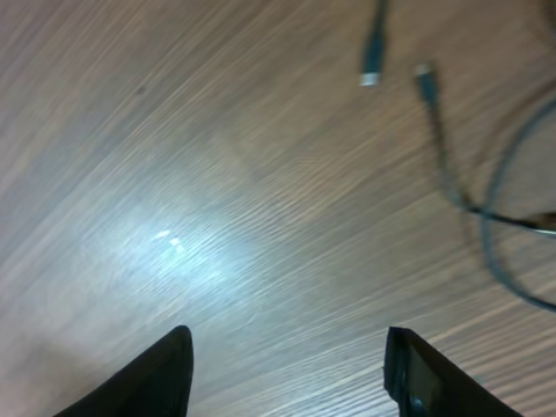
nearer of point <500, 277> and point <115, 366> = point <500, 277>
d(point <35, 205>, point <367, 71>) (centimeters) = 34.8
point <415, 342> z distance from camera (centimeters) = 8.2
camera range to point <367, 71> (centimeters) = 24.8
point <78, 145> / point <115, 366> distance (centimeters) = 22.2
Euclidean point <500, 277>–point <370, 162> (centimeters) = 11.5
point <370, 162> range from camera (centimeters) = 25.8
